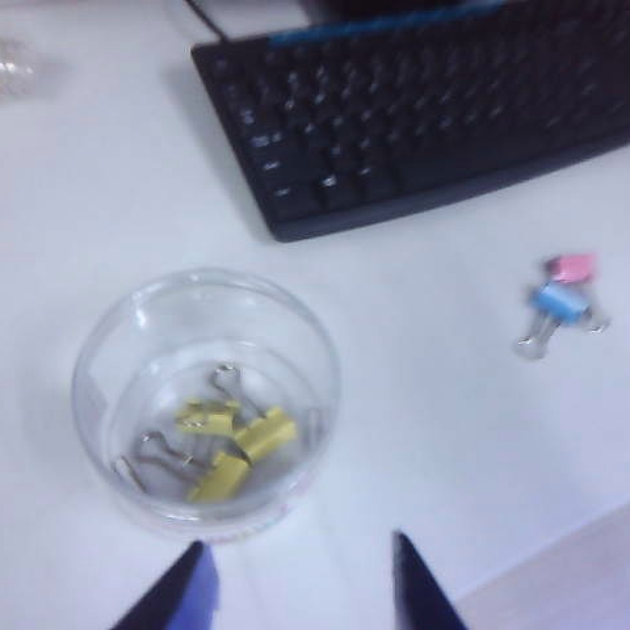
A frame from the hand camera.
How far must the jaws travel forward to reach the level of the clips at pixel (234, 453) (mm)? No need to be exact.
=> 143 millimeters ahead.
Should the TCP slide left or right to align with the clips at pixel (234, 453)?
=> Looks like left.
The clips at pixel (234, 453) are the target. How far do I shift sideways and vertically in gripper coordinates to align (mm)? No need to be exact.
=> Go 50 millimeters left and 108 millimeters down.
